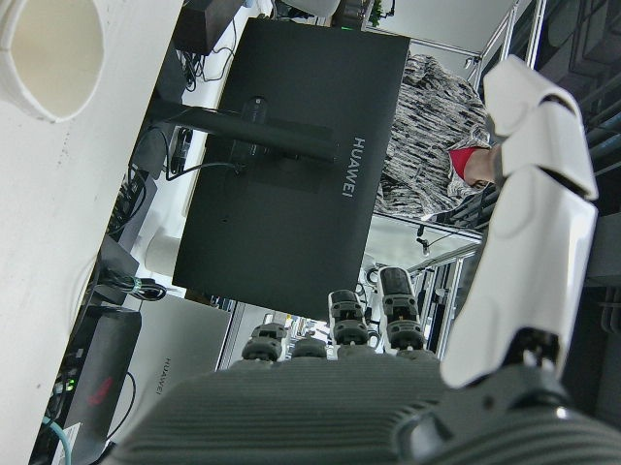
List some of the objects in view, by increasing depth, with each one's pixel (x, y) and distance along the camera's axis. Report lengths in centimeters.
1. white paper cup: [51, 51], 29.5 cm
2. teal cable: [58, 431], 62.5 cm
3. black cable: [54, 415], 63.0 cm
4. black cable: [147, 289], 72.3 cm
5. black box: [200, 24], 73.7 cm
6. black Huawei monitor: [287, 231], 75.7 cm
7. black cable: [190, 71], 86.0 cm

